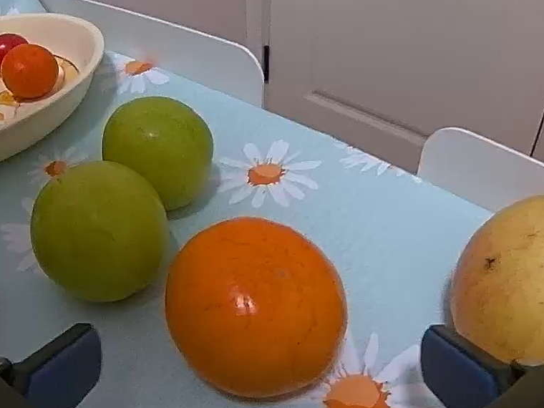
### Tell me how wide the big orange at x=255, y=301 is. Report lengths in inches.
Somewhere near 2.3 inches.

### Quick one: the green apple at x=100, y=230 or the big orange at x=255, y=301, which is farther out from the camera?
The green apple sits farther back.

